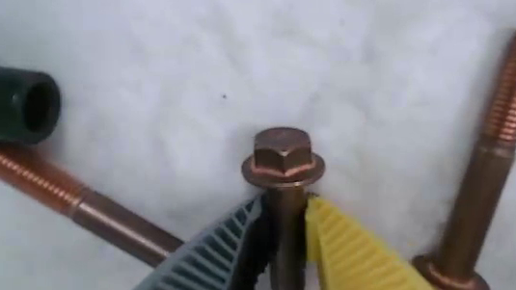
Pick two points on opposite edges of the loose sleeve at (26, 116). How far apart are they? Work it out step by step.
Real size ≈ 2.1 cm
Endpoints: (26, 69), (26, 145)
Size in pixels = 145 - 69 = 76 px
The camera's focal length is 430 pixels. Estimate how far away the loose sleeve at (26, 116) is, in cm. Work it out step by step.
Distance from the camera = focal length · real size / size in pixels = 430 · 2.1 / 76 = 11.9 cm
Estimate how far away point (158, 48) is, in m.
0.125
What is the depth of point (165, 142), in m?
0.134
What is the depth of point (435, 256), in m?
0.139
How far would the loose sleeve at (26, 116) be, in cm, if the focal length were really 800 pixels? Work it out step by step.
Distance from the camera = focal length · real size / size in pixels = 800 · 2.1 / 76 = 22.1 cm
